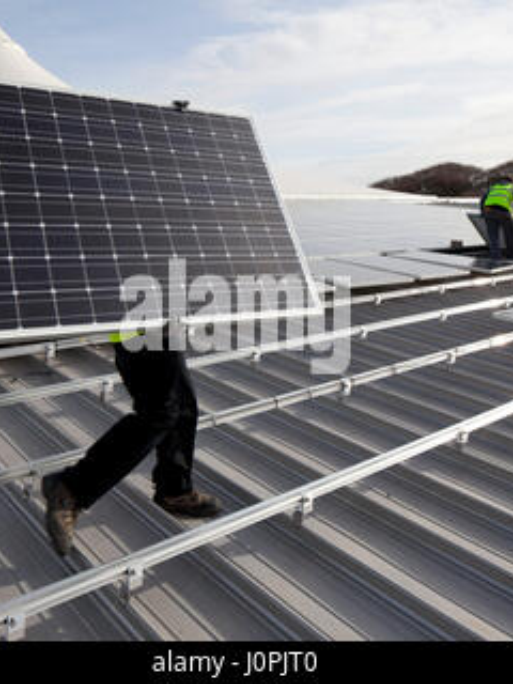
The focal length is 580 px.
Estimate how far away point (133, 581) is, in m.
2.916
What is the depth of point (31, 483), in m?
3.824
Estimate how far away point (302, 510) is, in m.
3.589
